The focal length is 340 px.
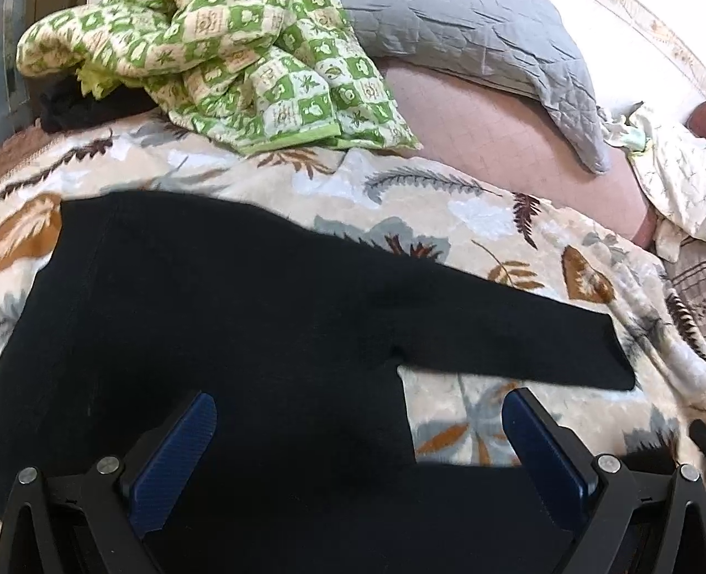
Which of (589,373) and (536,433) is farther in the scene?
(589,373)

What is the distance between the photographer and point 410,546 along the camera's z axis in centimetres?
14.7

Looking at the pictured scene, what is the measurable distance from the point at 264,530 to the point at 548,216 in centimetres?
57.3

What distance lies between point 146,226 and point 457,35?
0.497 metres

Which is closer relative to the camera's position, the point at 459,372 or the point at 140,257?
the point at 140,257

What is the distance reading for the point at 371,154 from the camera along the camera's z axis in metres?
0.462

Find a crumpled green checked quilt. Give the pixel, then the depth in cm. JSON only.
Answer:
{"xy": [221, 35], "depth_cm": 29.5}

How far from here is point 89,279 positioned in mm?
181

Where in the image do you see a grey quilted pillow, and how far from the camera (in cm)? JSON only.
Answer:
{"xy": [464, 35], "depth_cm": 39.6}

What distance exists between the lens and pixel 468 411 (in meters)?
0.233

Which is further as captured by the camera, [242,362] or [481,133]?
[481,133]

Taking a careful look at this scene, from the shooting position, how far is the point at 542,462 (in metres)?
0.077

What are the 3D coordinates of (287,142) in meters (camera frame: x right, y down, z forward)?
(-0.083, -0.184, 0.400)

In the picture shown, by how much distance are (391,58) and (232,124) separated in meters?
0.293

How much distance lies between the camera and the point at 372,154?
46.2 cm

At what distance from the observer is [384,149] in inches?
19.69

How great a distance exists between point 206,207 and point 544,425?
0.237 m

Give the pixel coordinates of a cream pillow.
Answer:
(690, 179)

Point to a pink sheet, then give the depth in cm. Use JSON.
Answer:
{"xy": [514, 146], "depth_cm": 52.0}

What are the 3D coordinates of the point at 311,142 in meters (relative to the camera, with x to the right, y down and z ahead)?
(-0.058, -0.198, 0.435)

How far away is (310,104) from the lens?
39.2cm
